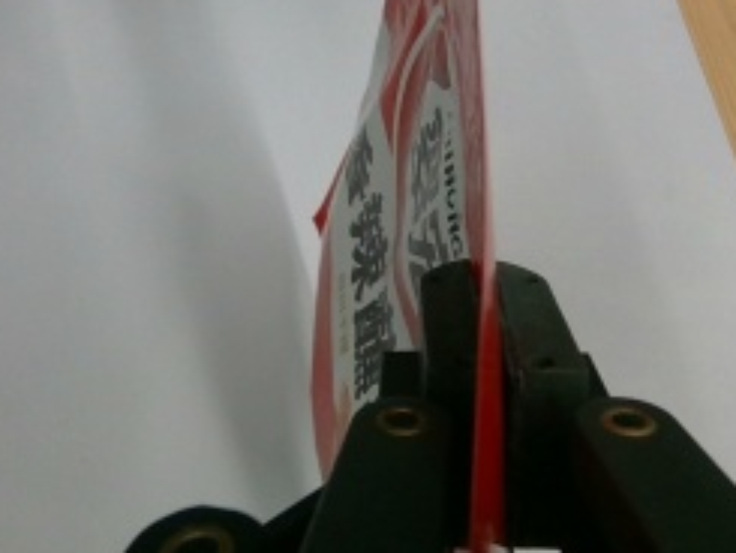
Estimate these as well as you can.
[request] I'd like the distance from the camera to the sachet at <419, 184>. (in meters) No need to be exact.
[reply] 0.14 m
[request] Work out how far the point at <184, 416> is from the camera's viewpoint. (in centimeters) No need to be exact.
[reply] 30 cm
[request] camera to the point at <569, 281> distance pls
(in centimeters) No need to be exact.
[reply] 36 cm
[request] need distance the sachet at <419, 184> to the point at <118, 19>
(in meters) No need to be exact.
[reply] 0.26 m
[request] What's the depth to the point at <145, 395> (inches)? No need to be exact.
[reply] 12 in
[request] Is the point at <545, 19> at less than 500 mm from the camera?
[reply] yes
